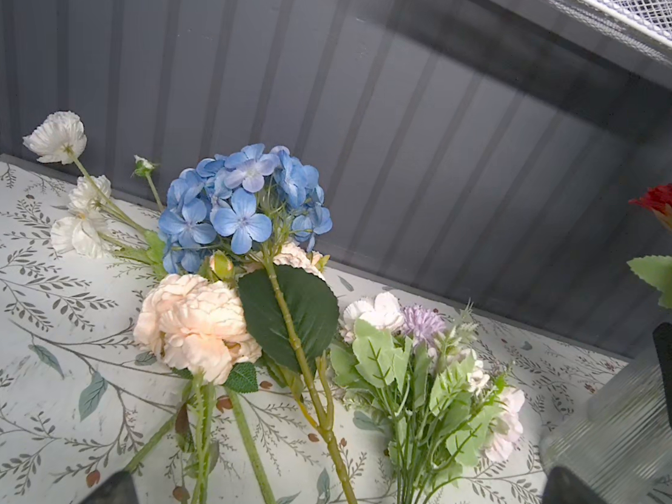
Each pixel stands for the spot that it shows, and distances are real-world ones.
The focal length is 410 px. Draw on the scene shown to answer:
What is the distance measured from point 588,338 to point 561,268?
15.5 cm

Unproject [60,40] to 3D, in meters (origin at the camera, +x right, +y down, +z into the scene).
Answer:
(-0.306, -0.219, 0.456)

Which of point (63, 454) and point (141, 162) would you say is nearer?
point (63, 454)

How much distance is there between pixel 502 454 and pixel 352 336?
0.175 m

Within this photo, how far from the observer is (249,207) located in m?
0.343

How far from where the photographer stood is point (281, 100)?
0.484 meters

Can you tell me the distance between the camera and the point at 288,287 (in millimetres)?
396

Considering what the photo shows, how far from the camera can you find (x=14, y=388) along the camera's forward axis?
291mm

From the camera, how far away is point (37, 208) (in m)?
0.440

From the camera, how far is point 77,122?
17.36 inches

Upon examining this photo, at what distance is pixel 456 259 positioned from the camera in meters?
0.597

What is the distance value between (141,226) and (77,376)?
0.547ft

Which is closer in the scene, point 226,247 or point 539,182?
point 226,247

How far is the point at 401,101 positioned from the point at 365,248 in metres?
0.197

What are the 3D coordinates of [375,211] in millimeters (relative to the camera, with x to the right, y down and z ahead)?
(53, -51, 559)

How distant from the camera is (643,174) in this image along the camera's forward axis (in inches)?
20.66

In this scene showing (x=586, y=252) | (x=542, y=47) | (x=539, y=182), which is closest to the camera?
(x=542, y=47)

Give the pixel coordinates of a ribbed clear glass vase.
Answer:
(617, 437)
